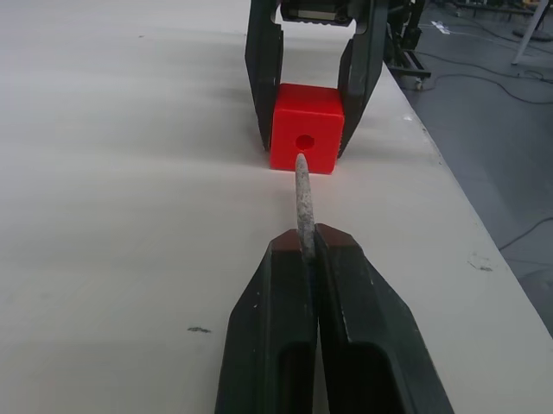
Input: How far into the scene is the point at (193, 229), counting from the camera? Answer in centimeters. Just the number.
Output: 12.2
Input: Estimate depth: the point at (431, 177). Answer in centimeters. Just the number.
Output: 16.0
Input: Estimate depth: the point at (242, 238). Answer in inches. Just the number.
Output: 4.8
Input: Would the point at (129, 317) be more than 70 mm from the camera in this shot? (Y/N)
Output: Y
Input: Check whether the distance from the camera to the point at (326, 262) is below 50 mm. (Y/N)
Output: N
